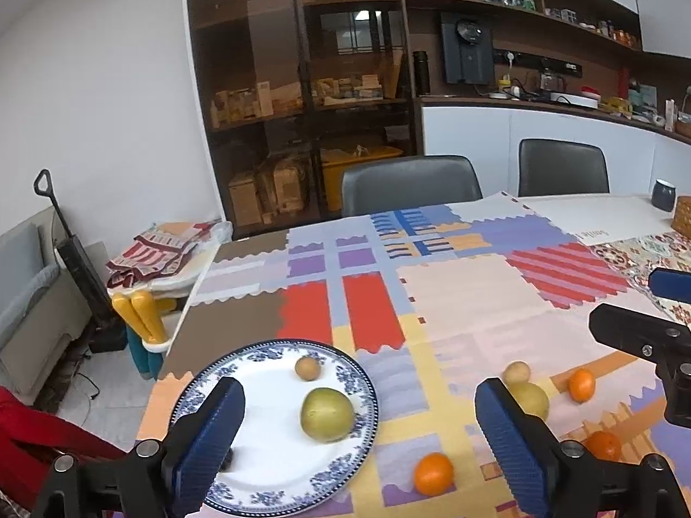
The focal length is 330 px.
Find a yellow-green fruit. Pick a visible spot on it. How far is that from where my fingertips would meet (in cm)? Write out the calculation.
Where the fingertips would meet: pixel (359, 379), depth: about 13.1 cm
Yellow-green fruit: pixel (326, 411), depth: about 26.3 cm
Ahead = object depth - fingertip depth = 26.3 - 13.1 = 13.2 cm
Right of the fingertips: about -2.8 cm
Down from the fingertips: about 6.4 cm
Total distance = sqrt(ahead^2 + right^2 + down^2) = sqrt(13.2^2 + (-2.8)^2 + 6.4^2) = 14.9 cm
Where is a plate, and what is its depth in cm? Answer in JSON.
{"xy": [281, 472], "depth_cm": 25.6}
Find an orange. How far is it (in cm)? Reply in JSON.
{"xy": [433, 472], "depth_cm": 22.3}
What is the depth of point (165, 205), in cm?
148.8
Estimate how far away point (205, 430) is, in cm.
8.0
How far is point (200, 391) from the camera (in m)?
0.333
